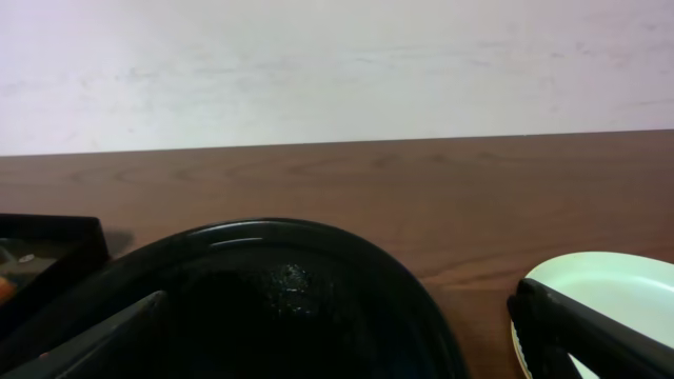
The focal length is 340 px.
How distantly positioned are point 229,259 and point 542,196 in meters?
0.406

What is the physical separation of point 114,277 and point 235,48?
15.26 inches

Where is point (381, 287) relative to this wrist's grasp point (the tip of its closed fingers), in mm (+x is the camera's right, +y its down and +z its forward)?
(45, 58, 222)

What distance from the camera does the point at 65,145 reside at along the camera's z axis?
696 mm

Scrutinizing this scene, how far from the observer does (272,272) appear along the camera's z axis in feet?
1.157

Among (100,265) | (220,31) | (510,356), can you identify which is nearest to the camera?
(510,356)

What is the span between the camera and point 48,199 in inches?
21.57

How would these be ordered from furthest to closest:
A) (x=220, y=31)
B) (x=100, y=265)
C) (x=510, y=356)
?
(x=220, y=31) > (x=100, y=265) > (x=510, y=356)

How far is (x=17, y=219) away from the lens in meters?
0.424

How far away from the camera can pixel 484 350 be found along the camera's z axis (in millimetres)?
269

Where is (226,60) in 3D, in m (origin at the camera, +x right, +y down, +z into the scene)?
(-0.179, -0.213, 0.569)

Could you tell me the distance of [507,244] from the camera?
0.377 meters

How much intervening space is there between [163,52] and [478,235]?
56.8 centimetres

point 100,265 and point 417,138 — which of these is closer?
point 100,265

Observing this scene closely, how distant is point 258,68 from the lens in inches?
22.36

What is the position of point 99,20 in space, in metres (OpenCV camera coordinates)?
(-0.392, -0.280, 0.565)

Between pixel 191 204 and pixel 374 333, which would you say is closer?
pixel 374 333

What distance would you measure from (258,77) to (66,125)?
0.421 meters

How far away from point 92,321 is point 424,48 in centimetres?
53.6

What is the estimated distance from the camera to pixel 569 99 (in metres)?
0.528

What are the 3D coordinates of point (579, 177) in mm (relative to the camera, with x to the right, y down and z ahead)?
(351, -15, 484)

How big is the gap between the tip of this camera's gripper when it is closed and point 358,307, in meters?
0.226

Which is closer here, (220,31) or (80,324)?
(80,324)

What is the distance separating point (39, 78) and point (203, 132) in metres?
0.323

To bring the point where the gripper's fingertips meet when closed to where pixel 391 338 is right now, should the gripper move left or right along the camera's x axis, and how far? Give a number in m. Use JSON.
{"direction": "right", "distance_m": 0.047}

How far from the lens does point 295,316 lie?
0.308 meters

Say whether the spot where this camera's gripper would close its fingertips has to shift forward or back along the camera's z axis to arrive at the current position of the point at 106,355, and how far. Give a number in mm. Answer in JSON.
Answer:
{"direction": "back", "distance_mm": 25}
